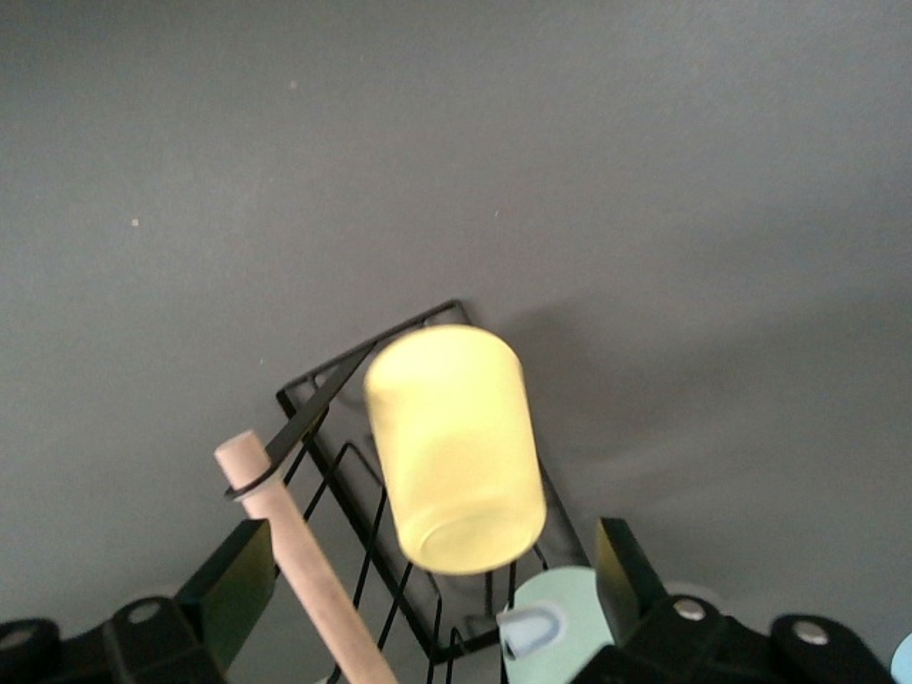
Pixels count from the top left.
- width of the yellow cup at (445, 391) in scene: 6 cm
